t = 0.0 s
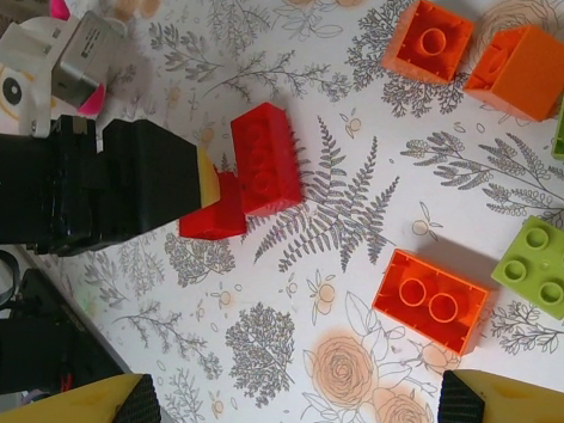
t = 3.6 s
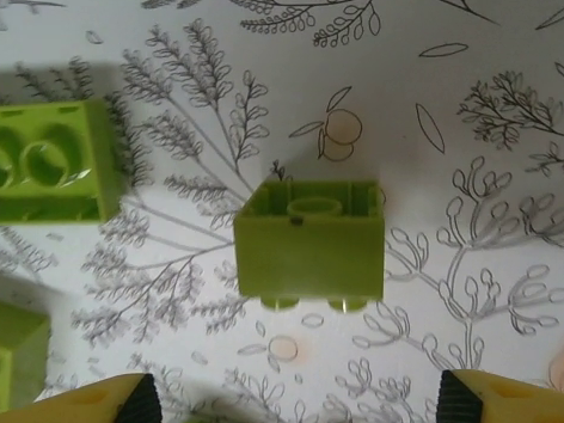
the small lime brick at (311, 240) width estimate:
31 millimetres
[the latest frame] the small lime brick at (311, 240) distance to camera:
97 millimetres
